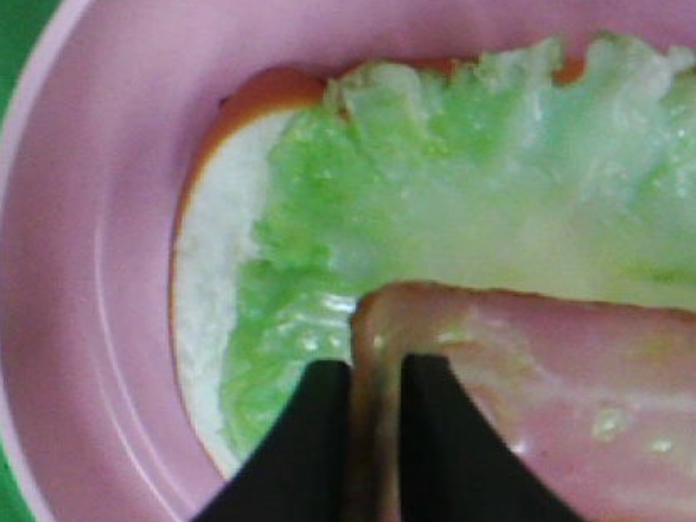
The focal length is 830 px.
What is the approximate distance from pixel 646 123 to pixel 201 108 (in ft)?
0.26

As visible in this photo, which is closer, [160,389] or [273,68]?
[273,68]

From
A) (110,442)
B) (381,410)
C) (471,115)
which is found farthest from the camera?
(110,442)

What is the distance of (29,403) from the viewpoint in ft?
0.52

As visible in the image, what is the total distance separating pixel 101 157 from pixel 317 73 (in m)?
0.04

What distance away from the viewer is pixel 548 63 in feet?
0.45

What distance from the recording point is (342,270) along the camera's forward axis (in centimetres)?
14.7

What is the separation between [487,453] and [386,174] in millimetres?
62

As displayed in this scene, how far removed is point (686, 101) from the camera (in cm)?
13.7

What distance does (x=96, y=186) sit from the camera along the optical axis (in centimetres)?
15.5

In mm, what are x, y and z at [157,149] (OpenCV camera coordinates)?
(-36, -21, 158)

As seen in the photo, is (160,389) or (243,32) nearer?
(243,32)

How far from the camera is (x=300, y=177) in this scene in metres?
0.14

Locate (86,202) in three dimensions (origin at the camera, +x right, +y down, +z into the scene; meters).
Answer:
(-0.048, -0.011, 0.155)

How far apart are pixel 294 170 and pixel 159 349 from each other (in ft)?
0.17

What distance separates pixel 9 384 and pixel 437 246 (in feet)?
0.27

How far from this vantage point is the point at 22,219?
5.76 inches

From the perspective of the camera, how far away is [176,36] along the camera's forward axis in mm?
145

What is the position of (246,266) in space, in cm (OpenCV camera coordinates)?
(-1.8, 0.1, 15.3)

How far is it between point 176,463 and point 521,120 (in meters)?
0.10

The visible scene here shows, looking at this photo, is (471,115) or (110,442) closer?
(471,115)

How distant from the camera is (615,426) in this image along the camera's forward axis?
4.90 inches

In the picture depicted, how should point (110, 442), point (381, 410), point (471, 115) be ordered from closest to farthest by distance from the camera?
point (381, 410) → point (471, 115) → point (110, 442)
